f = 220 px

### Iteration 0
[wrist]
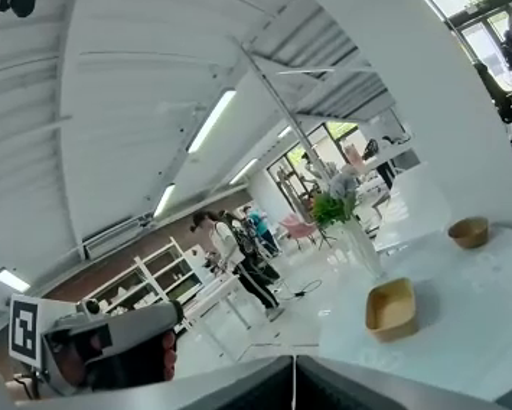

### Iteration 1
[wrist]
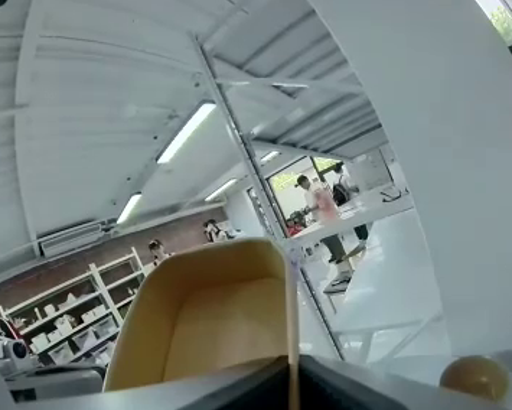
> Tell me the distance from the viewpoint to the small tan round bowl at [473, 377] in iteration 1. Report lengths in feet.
0.6
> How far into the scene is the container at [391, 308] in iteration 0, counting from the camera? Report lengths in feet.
1.4
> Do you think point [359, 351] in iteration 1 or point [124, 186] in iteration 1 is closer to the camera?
point [359, 351] in iteration 1
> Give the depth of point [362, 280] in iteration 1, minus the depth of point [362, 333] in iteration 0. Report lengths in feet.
2.1
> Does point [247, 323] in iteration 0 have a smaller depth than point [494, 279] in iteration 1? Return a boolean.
false
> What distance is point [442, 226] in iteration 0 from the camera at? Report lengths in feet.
2.5
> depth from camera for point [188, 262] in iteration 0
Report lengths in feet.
14.8
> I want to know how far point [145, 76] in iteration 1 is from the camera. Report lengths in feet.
6.5
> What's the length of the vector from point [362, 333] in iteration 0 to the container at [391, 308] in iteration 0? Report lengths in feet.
0.3
